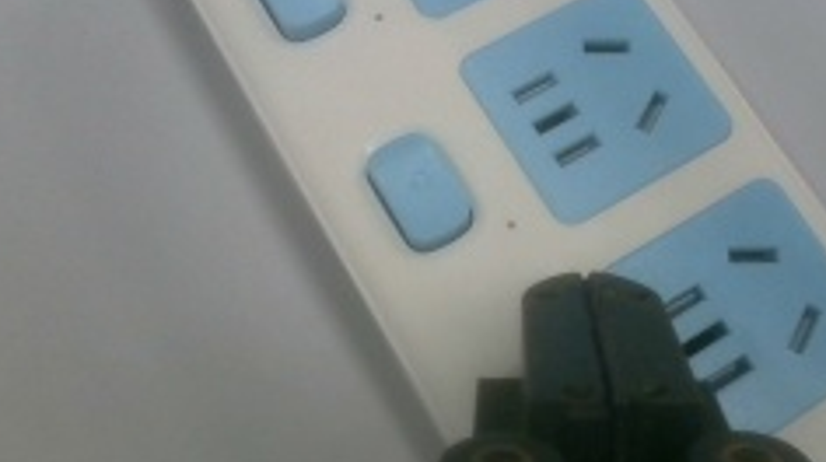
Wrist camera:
width of the switch at pixel (421, 190)? I need it in millimetres. ~13 millimetres.
Please tell me the depth of the switch at pixel (421, 190) as seen from the camera. I need it in millimetres. ~118 millimetres.
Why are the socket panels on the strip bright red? The socket panels aren't red; they are light blue.
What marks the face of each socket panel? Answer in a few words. Dark, narrow slots
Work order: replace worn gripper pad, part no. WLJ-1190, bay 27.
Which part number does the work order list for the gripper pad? The work order lists part number WLJ-1190.
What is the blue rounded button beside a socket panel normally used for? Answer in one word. Switching
